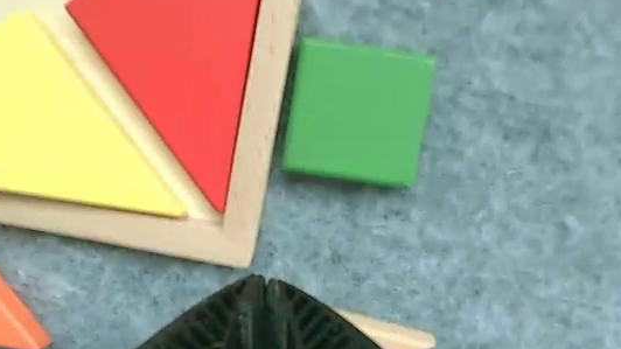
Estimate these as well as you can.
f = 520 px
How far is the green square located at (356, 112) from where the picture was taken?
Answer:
Looks like 13.6 cm.
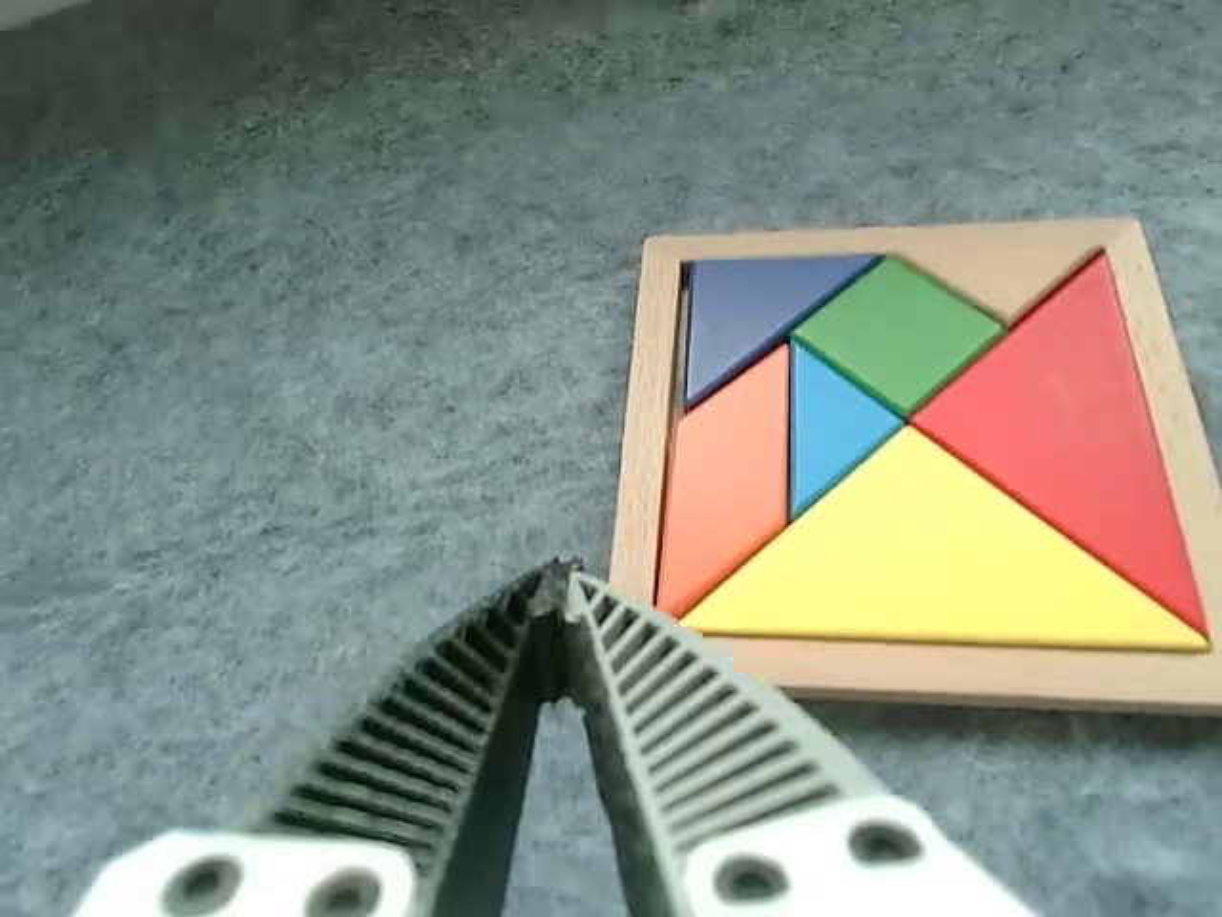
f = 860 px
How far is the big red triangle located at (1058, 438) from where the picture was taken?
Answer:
Looks like 17.9 cm.
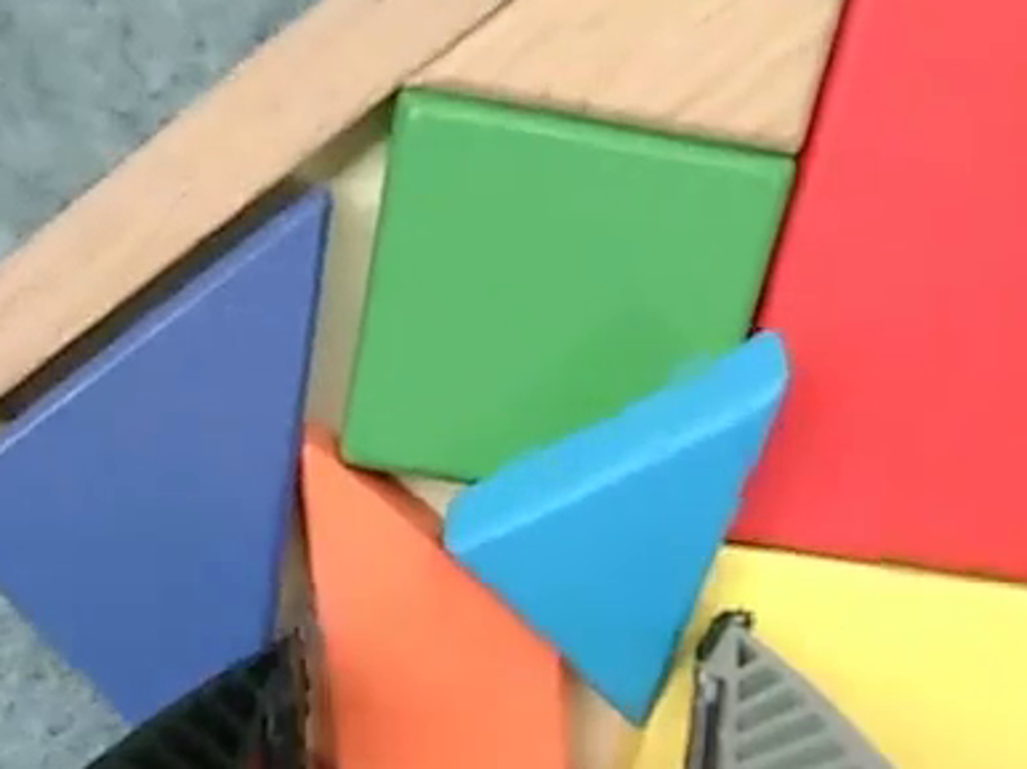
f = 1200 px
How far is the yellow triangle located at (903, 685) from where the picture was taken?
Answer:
Looks like 12.3 cm.
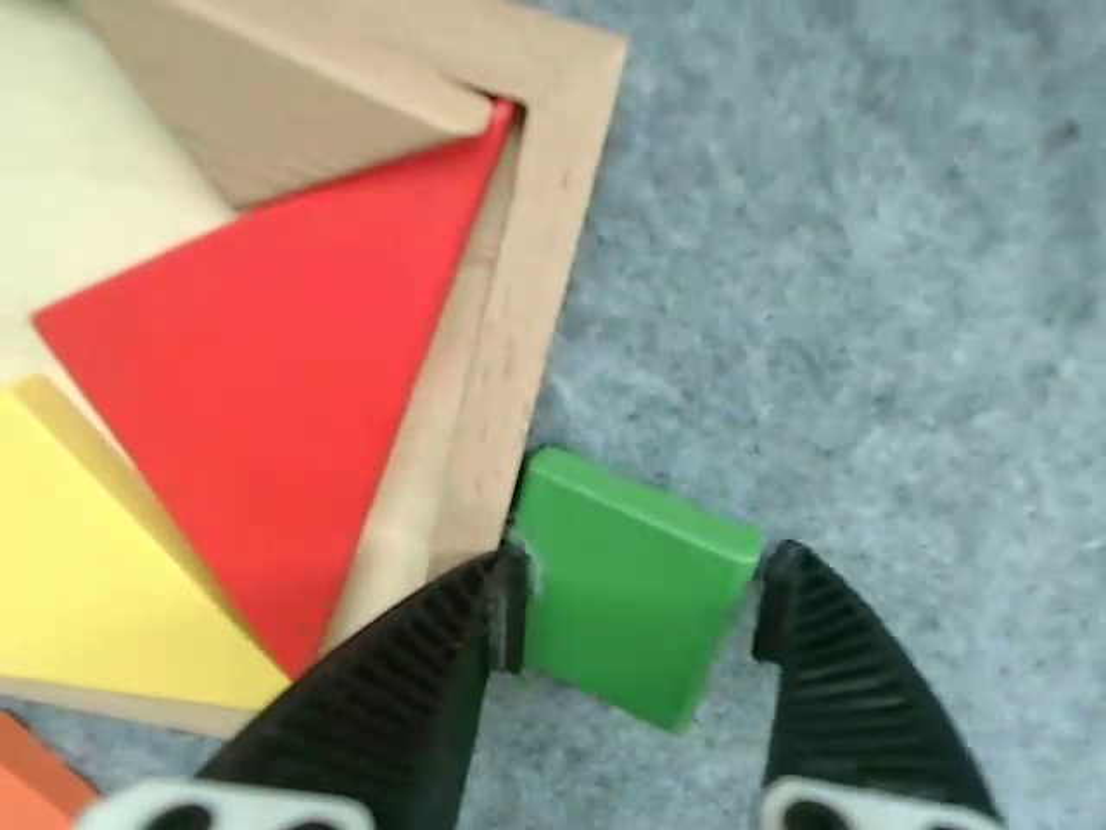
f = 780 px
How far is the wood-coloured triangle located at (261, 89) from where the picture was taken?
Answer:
Looks like 8.7 cm.
